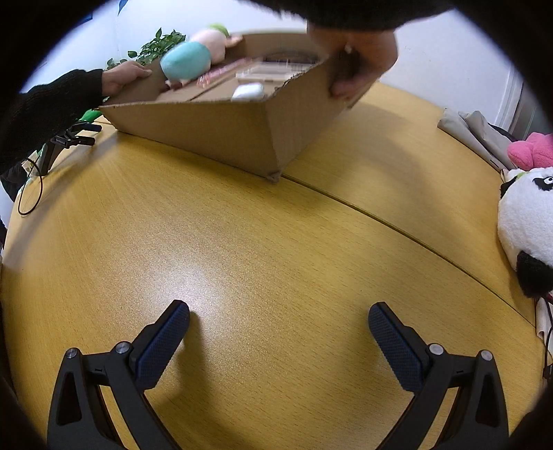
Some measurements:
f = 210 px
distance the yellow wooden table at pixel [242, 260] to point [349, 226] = 8.1 cm
